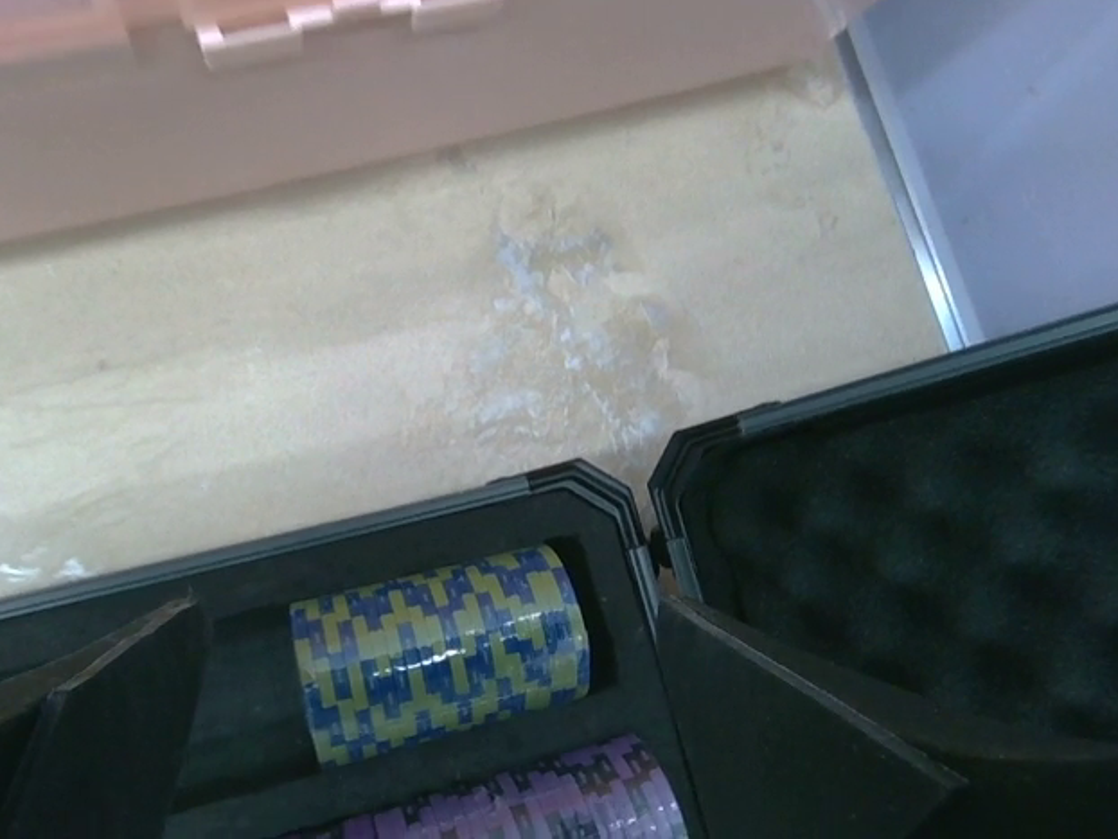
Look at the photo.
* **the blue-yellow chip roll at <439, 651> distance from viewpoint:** 0.177 m
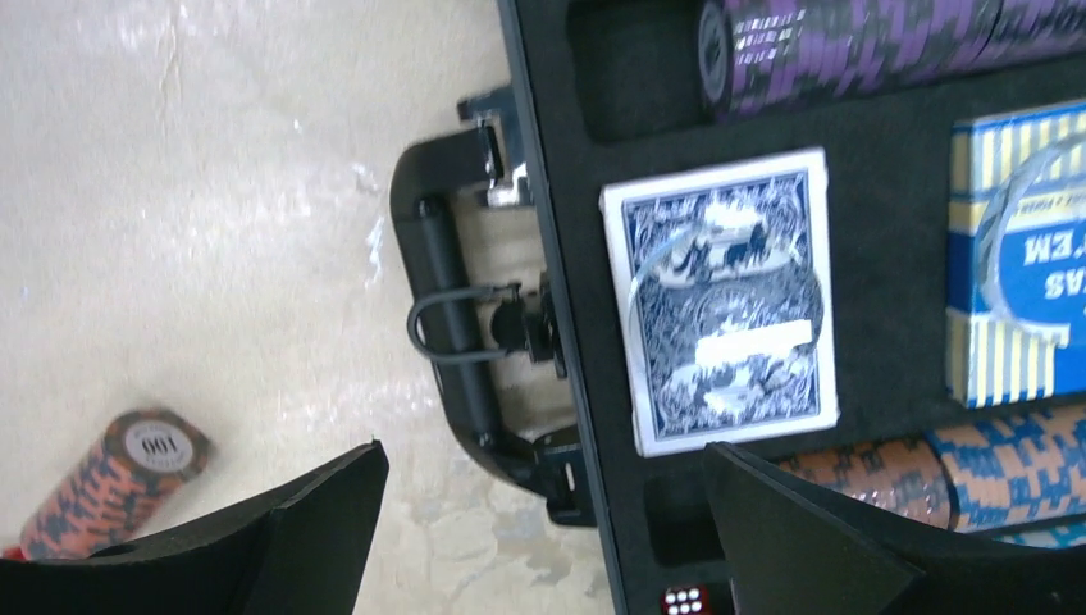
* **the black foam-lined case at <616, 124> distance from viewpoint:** 0.181 m
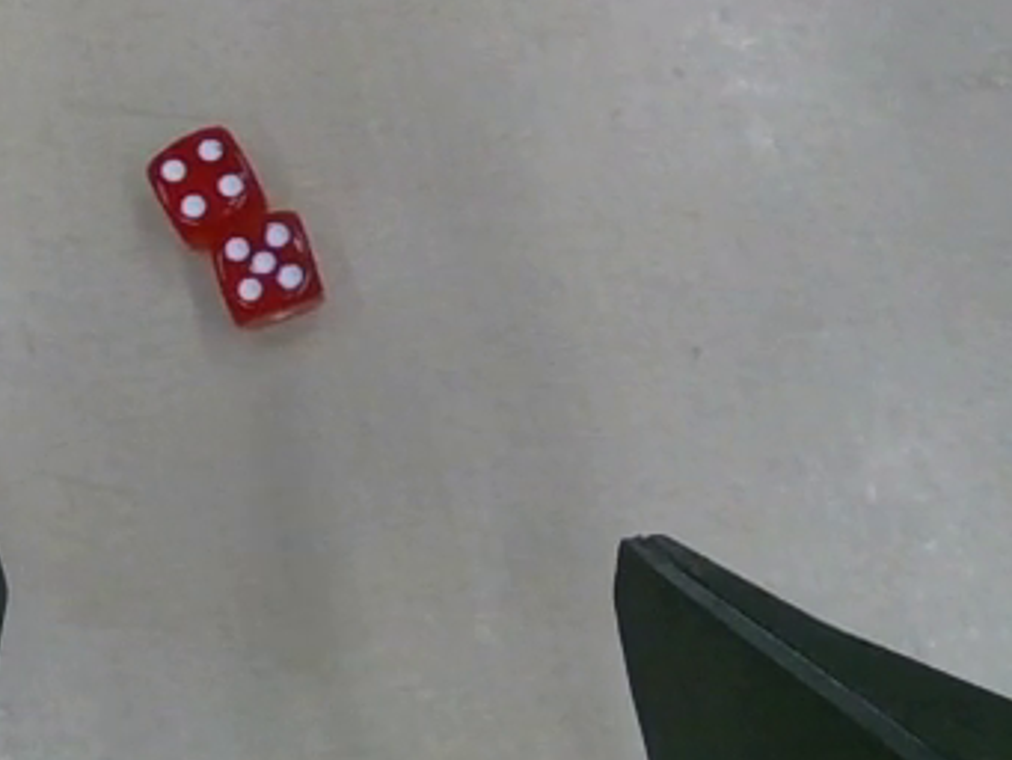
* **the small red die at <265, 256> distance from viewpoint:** 0.230 m
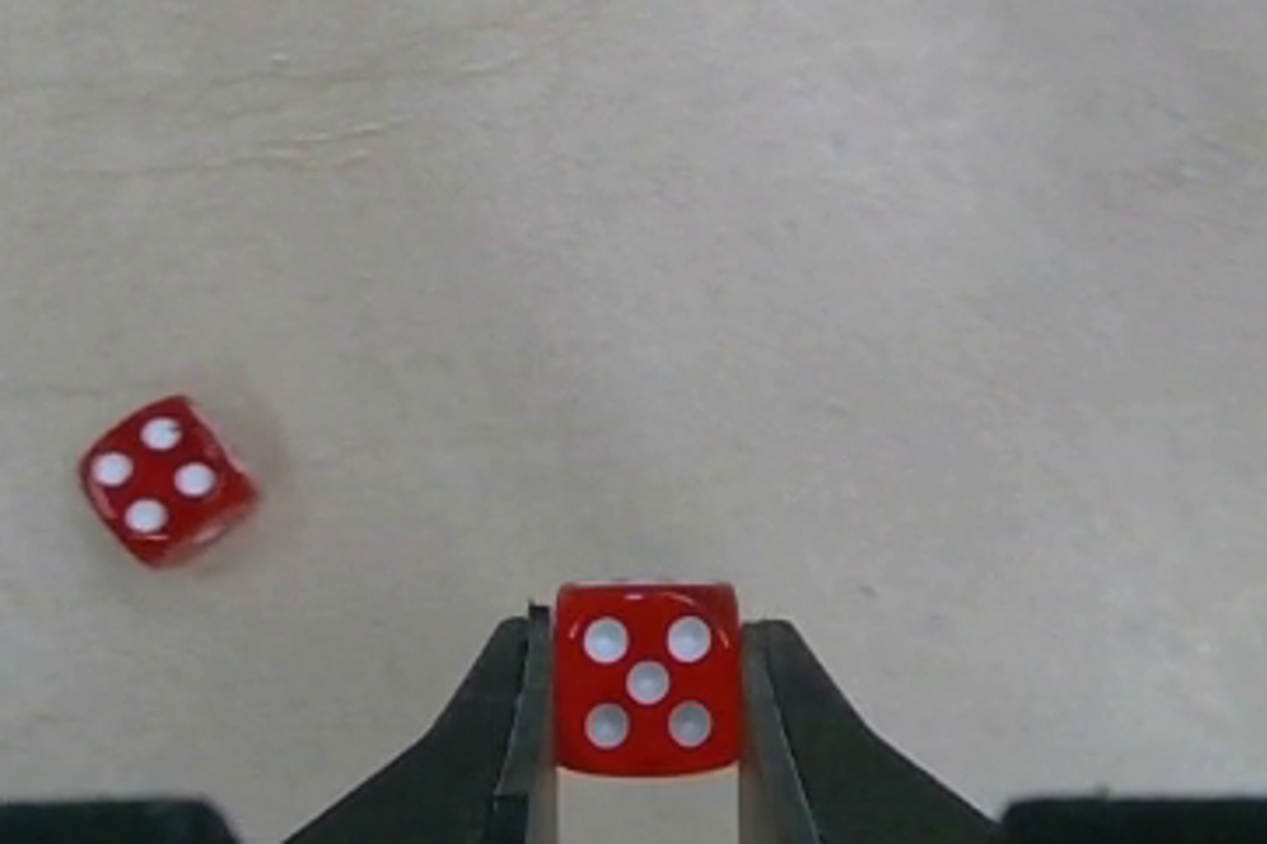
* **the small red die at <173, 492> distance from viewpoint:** 0.195 m
